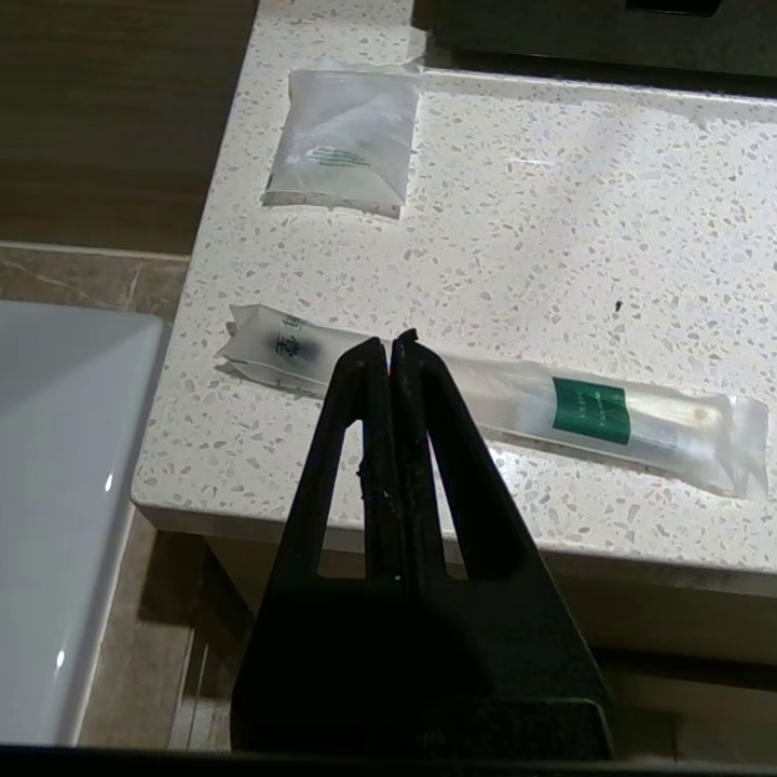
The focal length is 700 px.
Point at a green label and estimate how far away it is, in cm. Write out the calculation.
Pixel: (590, 406)
Endpoints: (557, 405), (629, 417)
Span in pixels = √((629 − 557)² + (417 − 405)²) = 73 px
True span ≈ 2.7 cm
Depth = focal length × true span / span in pixels = 700 × 2.7 / 73 = 25.9 cm
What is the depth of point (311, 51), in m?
0.38
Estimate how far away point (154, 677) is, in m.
0.48
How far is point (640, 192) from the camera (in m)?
0.33
